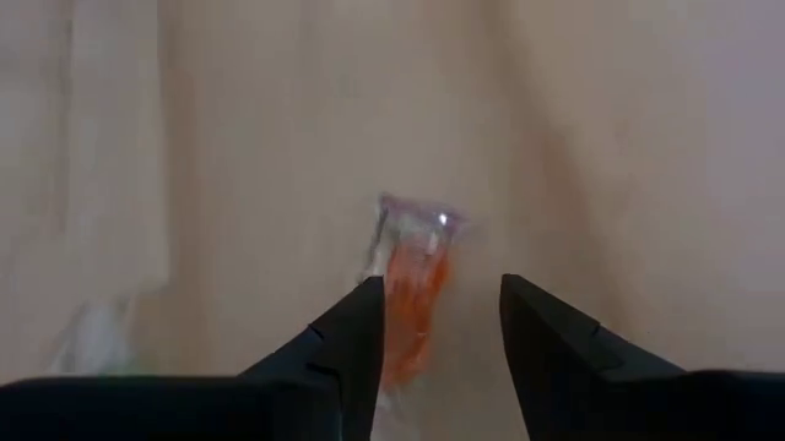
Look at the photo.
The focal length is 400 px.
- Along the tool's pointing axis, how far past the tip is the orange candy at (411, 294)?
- Approximately 0.011m.
